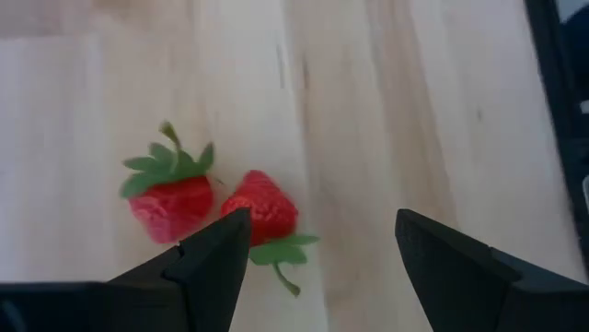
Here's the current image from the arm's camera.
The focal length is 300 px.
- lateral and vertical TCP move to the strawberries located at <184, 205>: 52 millimeters left, 5 millimeters up
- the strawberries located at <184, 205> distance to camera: 111 millimeters
